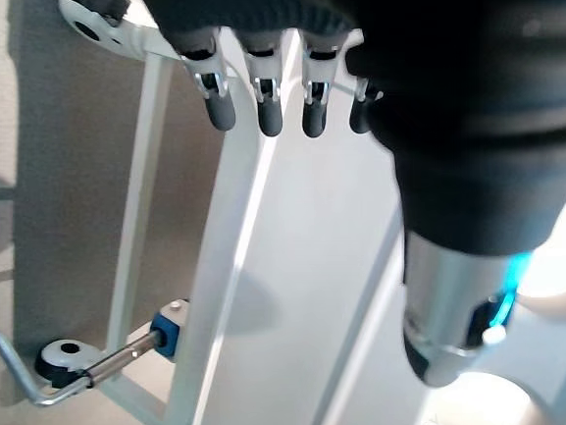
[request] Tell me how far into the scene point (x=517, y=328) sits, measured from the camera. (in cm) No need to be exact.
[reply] 20 cm
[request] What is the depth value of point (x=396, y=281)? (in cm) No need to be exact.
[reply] 23 cm
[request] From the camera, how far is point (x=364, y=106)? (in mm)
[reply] 160 mm
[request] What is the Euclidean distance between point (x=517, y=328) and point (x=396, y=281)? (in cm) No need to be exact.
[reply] 8 cm
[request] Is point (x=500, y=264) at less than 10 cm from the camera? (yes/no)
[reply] Yes
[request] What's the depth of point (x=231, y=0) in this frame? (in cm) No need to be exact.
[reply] 7 cm
